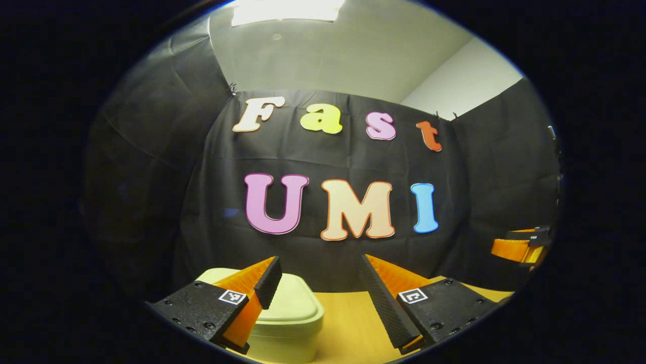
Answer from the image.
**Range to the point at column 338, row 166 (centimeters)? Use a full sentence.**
From the viewpoint of this photo, the point at column 338, row 166 is 74.9 centimeters away.

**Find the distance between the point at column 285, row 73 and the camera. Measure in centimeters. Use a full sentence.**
The point at column 285, row 73 lies at roughly 156.3 centimeters from the camera.

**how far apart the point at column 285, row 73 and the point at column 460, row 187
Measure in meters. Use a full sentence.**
The point at column 285, row 73 and the point at column 460, row 187 are 2.249 meters apart.

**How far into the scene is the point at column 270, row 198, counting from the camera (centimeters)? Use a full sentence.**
The camera sees the point at column 270, row 198 at a depth of 69.1 centimeters.

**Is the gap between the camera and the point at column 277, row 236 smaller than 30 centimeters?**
no

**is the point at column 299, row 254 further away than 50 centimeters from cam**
yes

